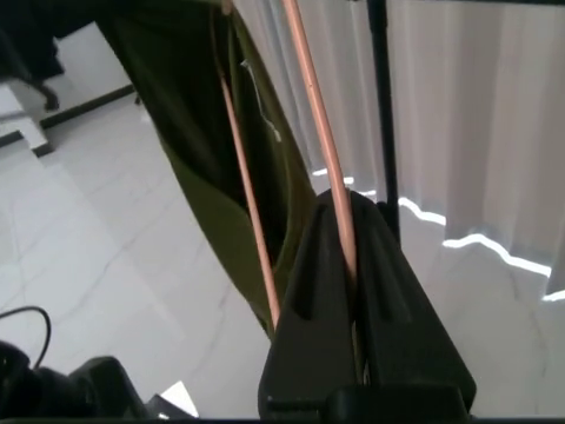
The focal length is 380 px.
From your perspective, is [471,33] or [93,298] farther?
[93,298]

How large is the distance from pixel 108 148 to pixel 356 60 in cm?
217.5

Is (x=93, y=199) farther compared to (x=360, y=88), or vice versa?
(x=93, y=199)

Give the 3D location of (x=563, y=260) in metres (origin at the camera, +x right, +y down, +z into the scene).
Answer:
(0.877, 0.153, 1.115)

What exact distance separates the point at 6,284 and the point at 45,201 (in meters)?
0.711

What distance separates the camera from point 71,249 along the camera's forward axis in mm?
2124

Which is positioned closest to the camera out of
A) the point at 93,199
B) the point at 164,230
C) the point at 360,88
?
the point at 360,88

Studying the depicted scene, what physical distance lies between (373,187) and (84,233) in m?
1.612

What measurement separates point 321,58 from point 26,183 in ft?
8.069

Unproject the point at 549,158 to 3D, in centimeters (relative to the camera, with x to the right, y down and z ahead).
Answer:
(76.8, -15.4, 103.1)

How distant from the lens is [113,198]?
94.43 inches

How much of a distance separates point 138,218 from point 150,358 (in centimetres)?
91.9

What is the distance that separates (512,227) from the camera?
1.257m

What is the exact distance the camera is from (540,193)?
110.6cm

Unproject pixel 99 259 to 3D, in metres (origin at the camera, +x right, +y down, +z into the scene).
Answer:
(-0.919, 0.240, 1.991)

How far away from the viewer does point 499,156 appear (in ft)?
3.961

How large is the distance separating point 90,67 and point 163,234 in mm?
2300

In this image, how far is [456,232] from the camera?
1.465 meters

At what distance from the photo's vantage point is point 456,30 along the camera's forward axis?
3.422ft

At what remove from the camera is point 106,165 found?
275.4 cm

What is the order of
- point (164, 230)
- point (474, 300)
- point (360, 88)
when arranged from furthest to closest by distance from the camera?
point (164, 230), point (360, 88), point (474, 300)

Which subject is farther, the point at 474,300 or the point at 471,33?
the point at 474,300

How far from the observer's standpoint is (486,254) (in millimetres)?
1388
